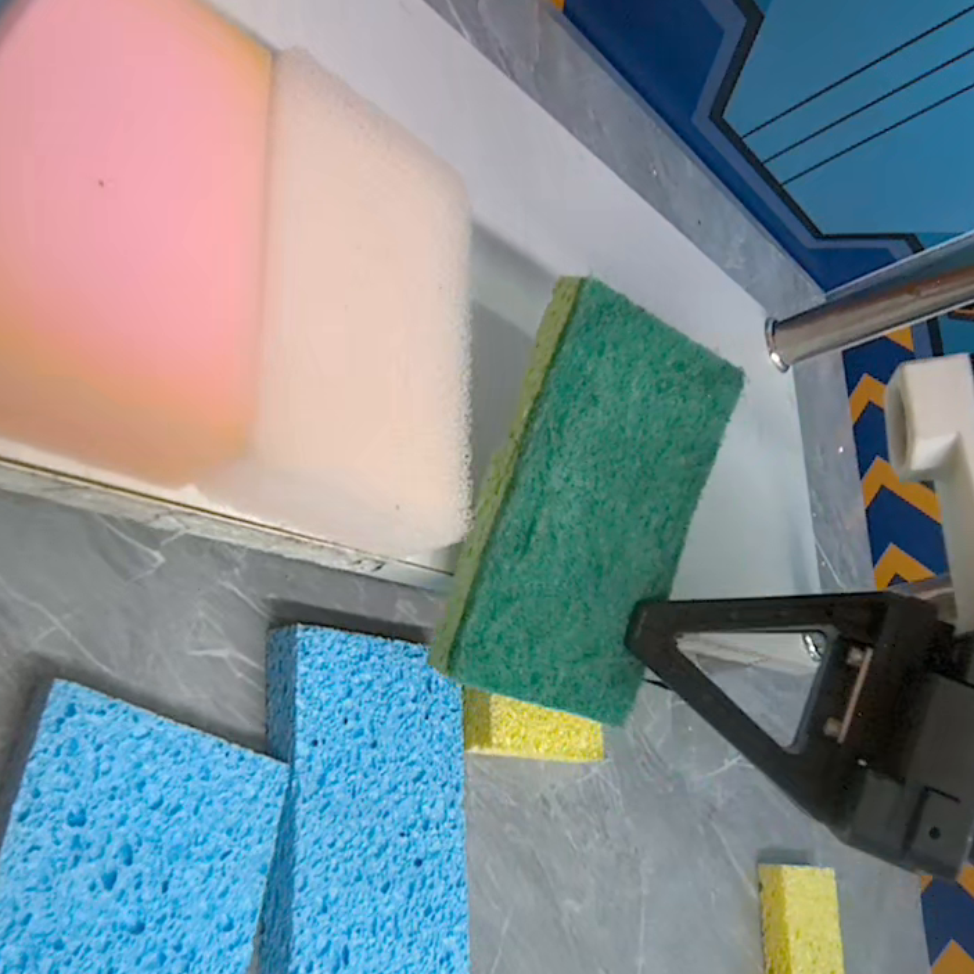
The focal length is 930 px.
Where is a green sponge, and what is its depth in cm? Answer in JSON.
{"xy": [589, 498], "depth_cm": 28.1}
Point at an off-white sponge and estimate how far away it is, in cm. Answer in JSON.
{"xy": [349, 468], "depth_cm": 22.6}
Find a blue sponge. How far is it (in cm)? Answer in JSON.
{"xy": [367, 959], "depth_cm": 29.5}
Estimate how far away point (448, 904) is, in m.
0.325
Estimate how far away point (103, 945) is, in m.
0.234
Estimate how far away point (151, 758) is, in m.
0.254
